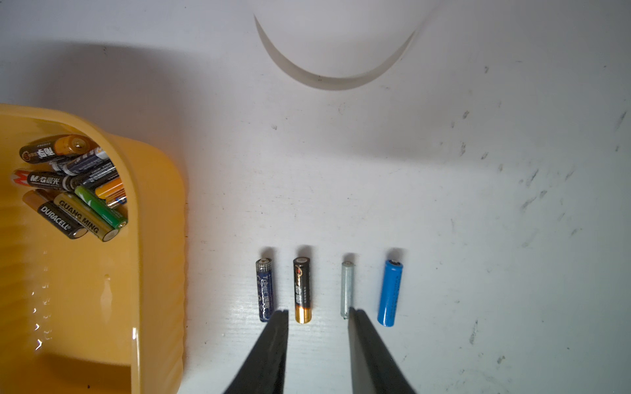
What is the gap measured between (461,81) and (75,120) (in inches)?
10.05

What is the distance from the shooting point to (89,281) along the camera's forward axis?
197 mm

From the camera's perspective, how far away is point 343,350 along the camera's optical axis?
197 millimetres

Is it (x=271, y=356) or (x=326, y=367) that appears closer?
(x=271, y=356)

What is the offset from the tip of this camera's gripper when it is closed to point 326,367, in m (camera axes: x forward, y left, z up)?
(0.104, -0.010, -0.094)

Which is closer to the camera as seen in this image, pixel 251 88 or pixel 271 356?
pixel 271 356

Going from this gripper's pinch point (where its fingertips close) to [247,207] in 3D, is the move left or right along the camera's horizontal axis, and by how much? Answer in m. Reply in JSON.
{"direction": "left", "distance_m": 0.057}

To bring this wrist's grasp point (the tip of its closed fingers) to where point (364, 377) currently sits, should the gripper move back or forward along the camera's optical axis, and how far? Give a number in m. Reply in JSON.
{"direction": "back", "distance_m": 0.026}

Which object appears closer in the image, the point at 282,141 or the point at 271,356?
the point at 271,356

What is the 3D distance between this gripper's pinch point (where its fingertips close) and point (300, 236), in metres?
0.10

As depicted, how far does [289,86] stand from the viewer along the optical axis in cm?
17.7

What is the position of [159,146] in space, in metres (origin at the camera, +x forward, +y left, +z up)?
(0.186, 0.131, 0.039)

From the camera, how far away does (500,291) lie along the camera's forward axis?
0.19 meters

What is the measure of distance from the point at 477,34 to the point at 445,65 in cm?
3.1

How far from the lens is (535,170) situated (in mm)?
177

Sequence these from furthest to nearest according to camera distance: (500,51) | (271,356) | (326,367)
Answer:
(326,367) > (500,51) > (271,356)

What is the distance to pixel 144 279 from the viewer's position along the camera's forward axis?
0.14 meters

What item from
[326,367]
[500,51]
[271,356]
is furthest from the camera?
[326,367]

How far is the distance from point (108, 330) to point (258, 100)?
0.769 feet

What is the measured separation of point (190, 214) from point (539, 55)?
0.30 metres

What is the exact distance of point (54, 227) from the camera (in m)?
0.19

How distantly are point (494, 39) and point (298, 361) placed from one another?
0.30 meters

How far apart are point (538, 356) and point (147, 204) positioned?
0.33 metres

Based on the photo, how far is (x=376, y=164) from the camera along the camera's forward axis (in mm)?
181

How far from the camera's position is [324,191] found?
184 millimetres

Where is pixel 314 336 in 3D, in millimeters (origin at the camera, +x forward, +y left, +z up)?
(197, 0, -117)

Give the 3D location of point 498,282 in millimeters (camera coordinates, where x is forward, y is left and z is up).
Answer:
(187, -155, -68)
